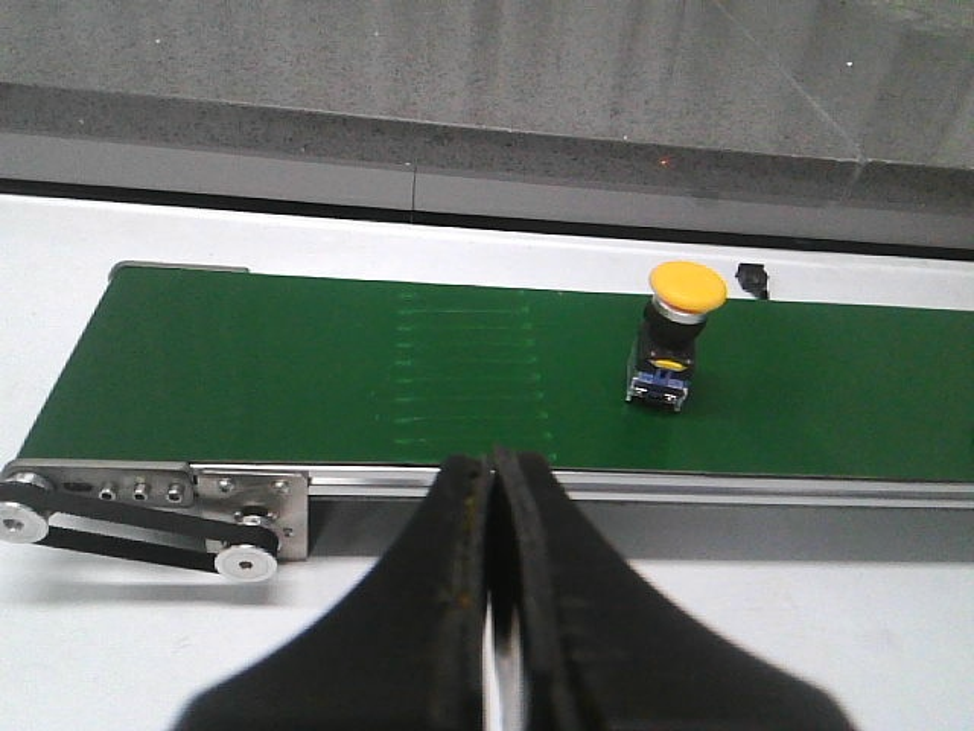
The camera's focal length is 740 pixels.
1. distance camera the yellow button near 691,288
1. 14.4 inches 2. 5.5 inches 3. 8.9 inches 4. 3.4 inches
1
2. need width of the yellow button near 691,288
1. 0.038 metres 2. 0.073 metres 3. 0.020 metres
1
